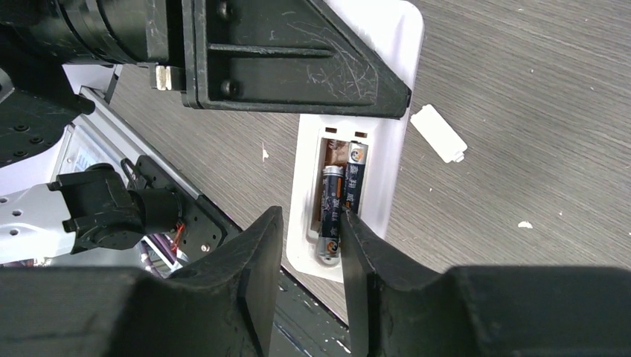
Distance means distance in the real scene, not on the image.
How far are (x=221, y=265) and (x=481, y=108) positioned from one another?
282mm

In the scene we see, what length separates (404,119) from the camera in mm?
139

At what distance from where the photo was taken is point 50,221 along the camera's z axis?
0.309m

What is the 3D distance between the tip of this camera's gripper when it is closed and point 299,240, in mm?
17

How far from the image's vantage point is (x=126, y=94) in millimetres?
517

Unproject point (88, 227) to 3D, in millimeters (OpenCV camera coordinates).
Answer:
(-233, 48, 324)

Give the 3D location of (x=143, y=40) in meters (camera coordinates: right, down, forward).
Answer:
(-0.081, -0.065, 0.148)

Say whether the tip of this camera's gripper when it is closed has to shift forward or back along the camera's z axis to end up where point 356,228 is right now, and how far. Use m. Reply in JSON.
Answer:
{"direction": "back", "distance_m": 0.036}

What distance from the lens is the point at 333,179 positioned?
5.72 inches

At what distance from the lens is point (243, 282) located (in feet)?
0.234

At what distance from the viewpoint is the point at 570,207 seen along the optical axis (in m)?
0.260

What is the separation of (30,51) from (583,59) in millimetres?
376

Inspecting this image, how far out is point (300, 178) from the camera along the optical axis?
15.3 cm

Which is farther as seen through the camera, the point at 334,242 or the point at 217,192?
the point at 217,192

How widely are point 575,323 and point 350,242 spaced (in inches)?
3.16

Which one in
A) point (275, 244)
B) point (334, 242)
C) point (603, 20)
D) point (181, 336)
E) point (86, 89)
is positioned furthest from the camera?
point (86, 89)

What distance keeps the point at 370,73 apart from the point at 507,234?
23.1 cm

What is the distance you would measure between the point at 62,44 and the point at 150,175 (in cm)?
34.3

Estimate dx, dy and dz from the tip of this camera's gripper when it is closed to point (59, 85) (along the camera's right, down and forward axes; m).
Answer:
(-0.148, -0.072, 0.037)

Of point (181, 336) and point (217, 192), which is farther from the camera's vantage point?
point (217, 192)

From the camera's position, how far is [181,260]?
0.462m

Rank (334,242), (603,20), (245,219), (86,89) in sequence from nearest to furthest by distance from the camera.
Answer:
(334,242) < (603,20) < (245,219) < (86,89)

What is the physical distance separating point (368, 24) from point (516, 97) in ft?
0.689

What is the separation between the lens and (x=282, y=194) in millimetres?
385

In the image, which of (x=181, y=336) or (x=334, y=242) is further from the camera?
(x=334, y=242)

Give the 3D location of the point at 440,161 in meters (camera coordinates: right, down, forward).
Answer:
(0.116, -0.017, 0.304)

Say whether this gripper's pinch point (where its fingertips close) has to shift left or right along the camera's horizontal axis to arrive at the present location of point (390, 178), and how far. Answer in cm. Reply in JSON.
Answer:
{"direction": "right", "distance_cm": 3.6}
